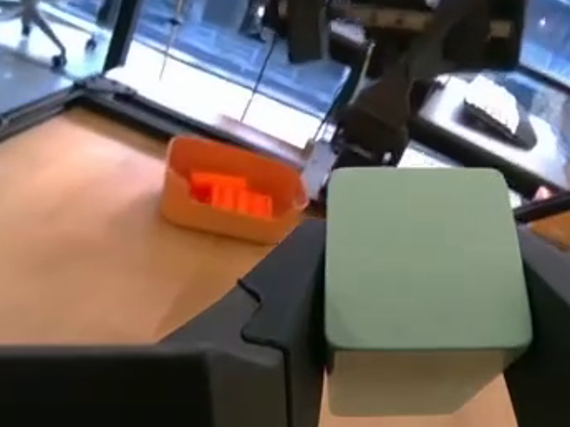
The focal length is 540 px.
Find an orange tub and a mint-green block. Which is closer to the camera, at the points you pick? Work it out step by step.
Orange tub: pixel (198, 156), depth ≈ 60.5 cm
Mint-green block: pixel (426, 288), depth ≈ 8.0 cm
Depths: 8.0 < 60.5
Closer to the camera: mint-green block
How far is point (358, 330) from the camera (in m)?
0.077
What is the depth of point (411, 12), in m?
0.393
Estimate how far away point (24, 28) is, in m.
2.809
